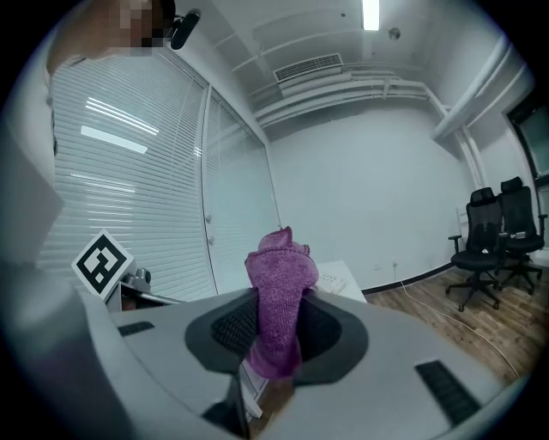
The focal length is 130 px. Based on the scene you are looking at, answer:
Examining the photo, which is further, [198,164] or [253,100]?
[253,100]

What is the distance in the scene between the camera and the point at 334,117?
1670mm

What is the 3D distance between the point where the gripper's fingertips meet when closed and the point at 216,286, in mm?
591

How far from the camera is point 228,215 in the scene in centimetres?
80.0

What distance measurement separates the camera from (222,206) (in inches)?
30.14

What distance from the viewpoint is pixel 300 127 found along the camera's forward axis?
1.85 metres

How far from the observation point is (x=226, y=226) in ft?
2.50

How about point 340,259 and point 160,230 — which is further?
point 340,259

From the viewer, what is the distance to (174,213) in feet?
1.50

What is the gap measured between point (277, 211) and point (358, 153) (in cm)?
141.5

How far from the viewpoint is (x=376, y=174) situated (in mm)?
1437

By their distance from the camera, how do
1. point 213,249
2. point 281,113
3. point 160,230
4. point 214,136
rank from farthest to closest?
point 281,113 > point 214,136 > point 213,249 > point 160,230

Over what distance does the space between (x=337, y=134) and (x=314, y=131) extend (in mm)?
364

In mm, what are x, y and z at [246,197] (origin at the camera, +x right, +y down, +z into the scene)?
(-258, -191, 1065)

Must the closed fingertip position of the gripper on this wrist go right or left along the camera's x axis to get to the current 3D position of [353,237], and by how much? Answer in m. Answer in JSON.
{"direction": "right", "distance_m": 0.985}

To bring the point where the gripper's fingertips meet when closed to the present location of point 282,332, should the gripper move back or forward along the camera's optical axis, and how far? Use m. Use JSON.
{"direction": "back", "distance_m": 0.027}

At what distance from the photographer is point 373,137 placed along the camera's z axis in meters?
1.45

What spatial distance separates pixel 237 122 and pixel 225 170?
28.70 inches

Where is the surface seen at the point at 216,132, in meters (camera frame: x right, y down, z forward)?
(-0.461, -0.661, 0.825)

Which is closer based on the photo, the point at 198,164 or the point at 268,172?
the point at 198,164

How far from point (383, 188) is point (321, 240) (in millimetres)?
1090

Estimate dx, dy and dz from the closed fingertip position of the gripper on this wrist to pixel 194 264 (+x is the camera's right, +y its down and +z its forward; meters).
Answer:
(-0.352, 0.138, 0.383)

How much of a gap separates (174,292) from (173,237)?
0.696ft

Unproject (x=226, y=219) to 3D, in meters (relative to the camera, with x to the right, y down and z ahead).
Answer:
(-0.316, -0.003, 0.769)

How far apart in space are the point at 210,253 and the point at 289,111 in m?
2.07

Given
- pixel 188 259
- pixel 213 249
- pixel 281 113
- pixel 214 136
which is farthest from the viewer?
pixel 281 113

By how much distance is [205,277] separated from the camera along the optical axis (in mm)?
523
